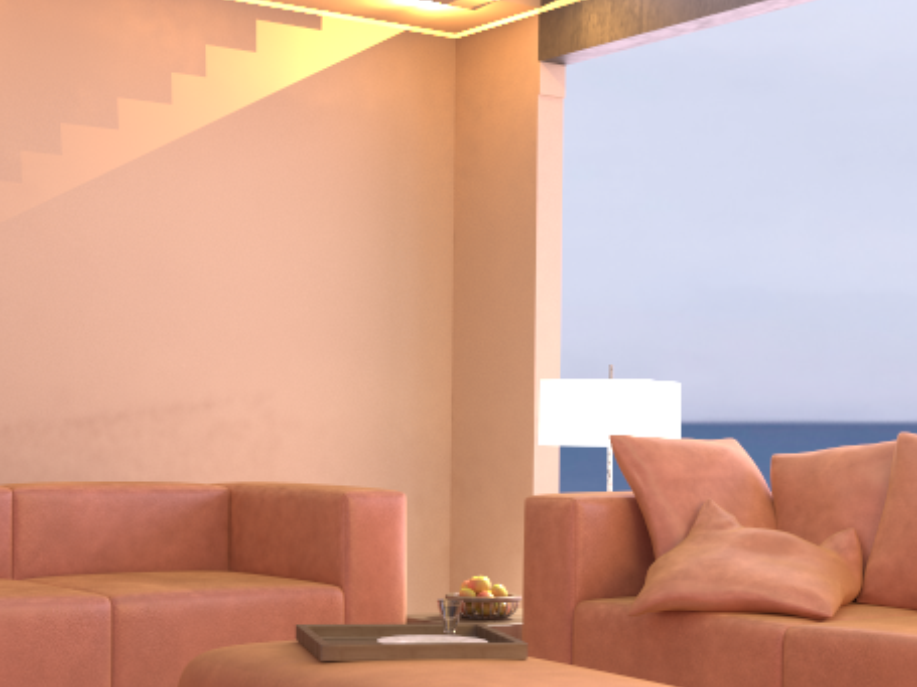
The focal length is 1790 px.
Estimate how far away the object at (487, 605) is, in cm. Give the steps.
Endpoints: (443, 599), (521, 605)
Actual size: about 24.1 cm
Apparent size = sqrt((521 - 443)^2 + (605 - 599)^2) = 78 px
Distance from the camera = focal length * actual size / apparent size = 1790 * 24.1 / 78 = 553.1 cm
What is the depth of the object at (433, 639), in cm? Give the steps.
Endpoints: (377, 639), (489, 641)
Actual size: about 24.2 cm
Apparent size = sqrt((489 - 377)^2 + (641 - 639)^2) = 112 px
Distance from the camera = focal length * actual size / apparent size = 1790 * 24.2 / 112 = 386.8 cm
